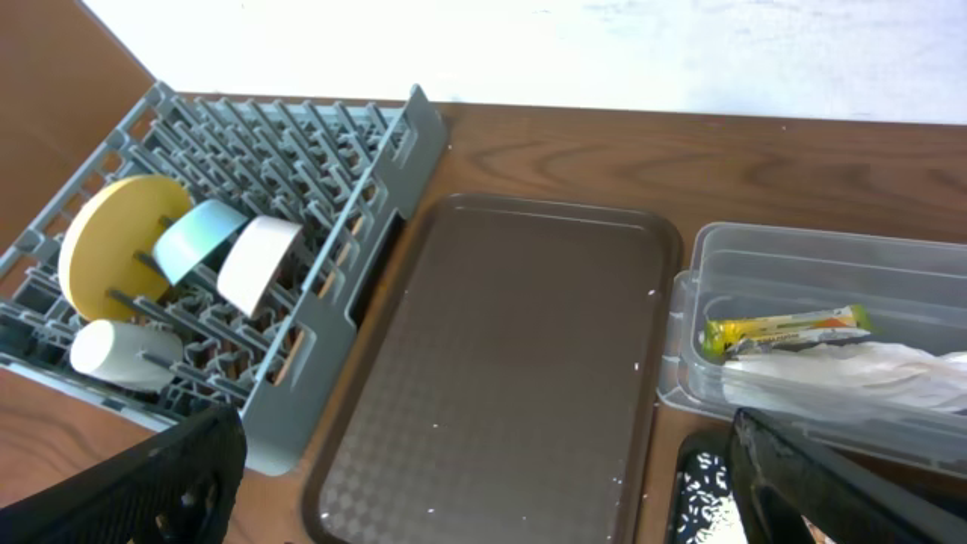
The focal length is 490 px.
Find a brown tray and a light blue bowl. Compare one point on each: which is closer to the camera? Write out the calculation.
Brown tray: at (488, 452), depth: about 45.3 cm
Light blue bowl: at (206, 225), depth: about 55.8 cm
Compare the depths: 45.3 < 55.8
Closer: brown tray
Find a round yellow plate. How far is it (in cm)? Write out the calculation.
Position in the image: (115, 228)
Edge pixels: (100, 318), (140, 175)
Span in the image = sqrt((140 - 100)^2 + (318 - 175)^2) = 148 px
Real span: about 16.6 cm
Distance from the camera = focal length * real span / span in the image = 490 * 16.6 / 148 = 55.0 cm
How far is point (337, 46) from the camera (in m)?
0.711
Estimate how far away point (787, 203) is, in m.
0.509
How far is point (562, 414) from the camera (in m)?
0.454
